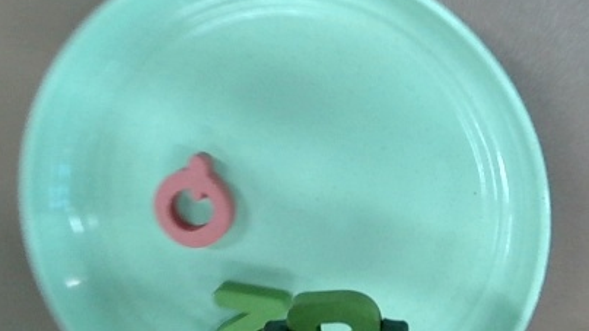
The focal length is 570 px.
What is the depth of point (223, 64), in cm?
22.0
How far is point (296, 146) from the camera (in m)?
0.22
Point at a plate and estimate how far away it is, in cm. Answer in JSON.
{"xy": [366, 136], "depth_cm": 22.0}
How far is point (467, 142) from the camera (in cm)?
21.5
